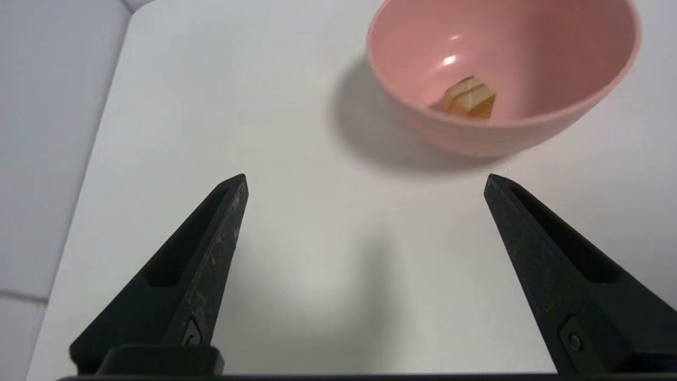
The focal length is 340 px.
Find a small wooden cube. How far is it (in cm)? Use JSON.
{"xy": [468, 99], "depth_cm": 23.8}
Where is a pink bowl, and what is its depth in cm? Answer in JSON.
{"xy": [548, 49], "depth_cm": 23.8}
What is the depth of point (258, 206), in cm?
26.2
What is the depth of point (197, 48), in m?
0.385
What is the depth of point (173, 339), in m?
0.067
